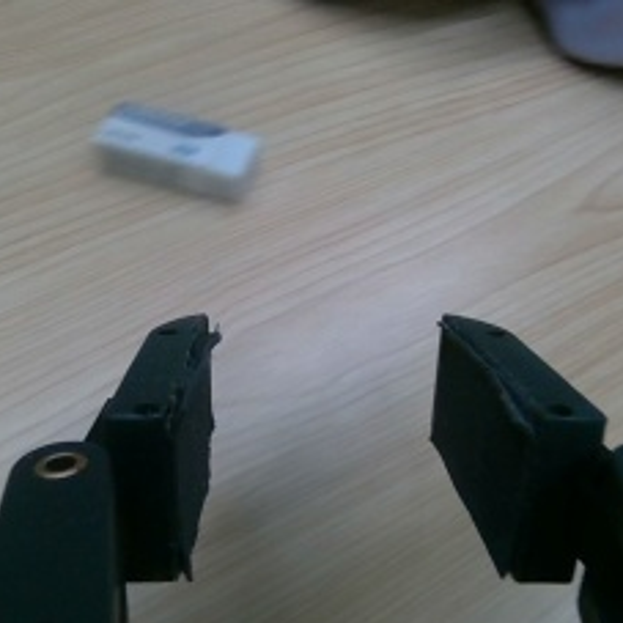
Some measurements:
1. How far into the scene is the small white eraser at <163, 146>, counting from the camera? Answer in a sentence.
The depth of the small white eraser at <163, 146> is 16.1 cm.
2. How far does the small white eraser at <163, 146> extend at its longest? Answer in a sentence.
Based on the photo, the length of the small white eraser at <163, 146> is estimated at 4.4 cm.
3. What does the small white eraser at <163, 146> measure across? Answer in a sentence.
The real width of the small white eraser at <163, 146> is roughly 2.0 cm.
